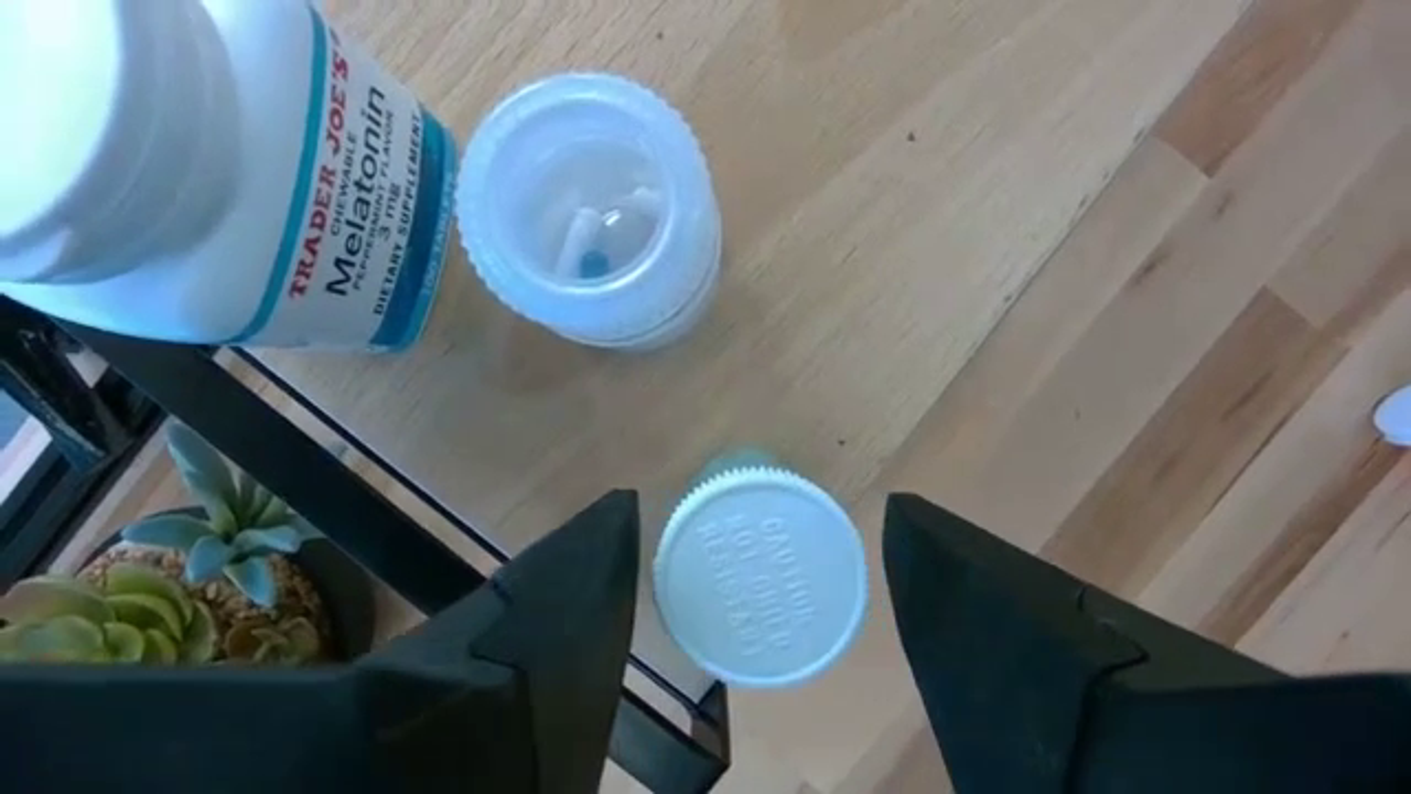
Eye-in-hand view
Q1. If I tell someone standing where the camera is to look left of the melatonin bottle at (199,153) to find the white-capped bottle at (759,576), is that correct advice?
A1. No

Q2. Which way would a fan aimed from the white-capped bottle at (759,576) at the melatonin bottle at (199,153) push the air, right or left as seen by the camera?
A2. Left

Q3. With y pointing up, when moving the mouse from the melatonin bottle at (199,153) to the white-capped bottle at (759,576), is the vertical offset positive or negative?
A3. Negative

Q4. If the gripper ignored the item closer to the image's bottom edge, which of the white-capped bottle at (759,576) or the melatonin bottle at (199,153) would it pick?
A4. The melatonin bottle

